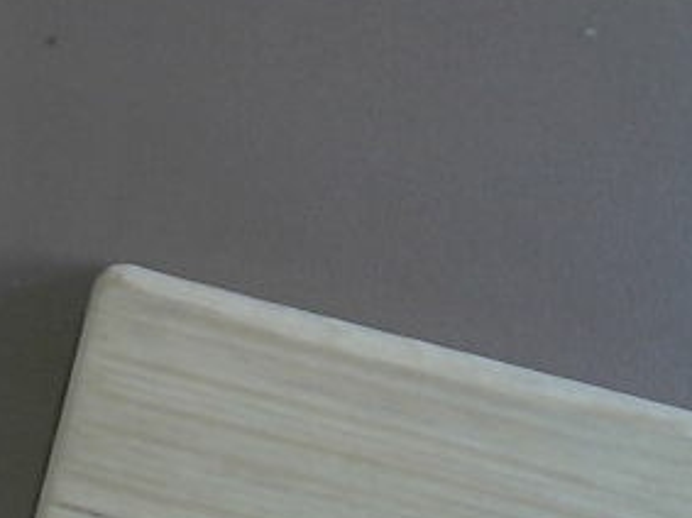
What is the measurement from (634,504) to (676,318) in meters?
0.036

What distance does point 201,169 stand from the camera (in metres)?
0.200

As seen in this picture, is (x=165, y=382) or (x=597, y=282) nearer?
(x=165, y=382)

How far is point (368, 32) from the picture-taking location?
20.1cm

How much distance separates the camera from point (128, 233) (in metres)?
0.199

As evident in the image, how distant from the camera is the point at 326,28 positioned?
0.201m

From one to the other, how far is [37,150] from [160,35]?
0.029 meters

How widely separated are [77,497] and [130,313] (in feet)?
0.106

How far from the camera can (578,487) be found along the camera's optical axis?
0.190 m

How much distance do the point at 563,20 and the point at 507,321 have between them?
53 millimetres

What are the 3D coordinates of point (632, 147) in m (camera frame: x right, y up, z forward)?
(0.049, 0.019, 0.206)

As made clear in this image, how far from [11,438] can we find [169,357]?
39mm

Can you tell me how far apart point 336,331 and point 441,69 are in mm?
50

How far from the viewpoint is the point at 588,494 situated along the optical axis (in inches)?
7.49

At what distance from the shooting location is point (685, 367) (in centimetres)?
20.8

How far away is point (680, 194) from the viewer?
207 mm

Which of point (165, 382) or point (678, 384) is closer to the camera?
point (165, 382)

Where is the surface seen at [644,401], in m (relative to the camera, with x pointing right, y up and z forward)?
(0.050, -0.024, 0.198)

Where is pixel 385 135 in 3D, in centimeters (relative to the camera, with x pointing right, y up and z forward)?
(0.7, 2.2, 20.2)

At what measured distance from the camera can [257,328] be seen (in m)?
0.185
